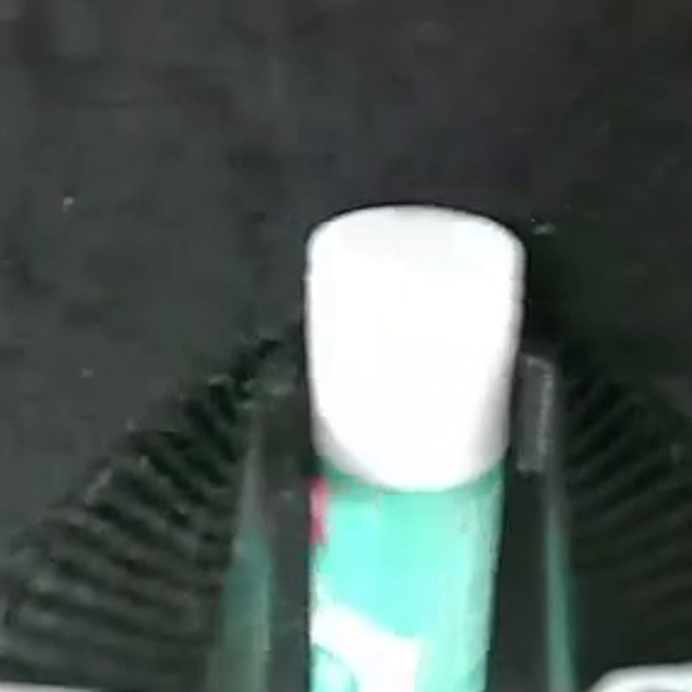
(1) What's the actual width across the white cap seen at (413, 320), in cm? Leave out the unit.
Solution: 2.2
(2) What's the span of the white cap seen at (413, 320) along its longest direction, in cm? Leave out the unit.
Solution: 3.0
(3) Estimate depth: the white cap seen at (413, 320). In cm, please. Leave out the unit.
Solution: 10.9
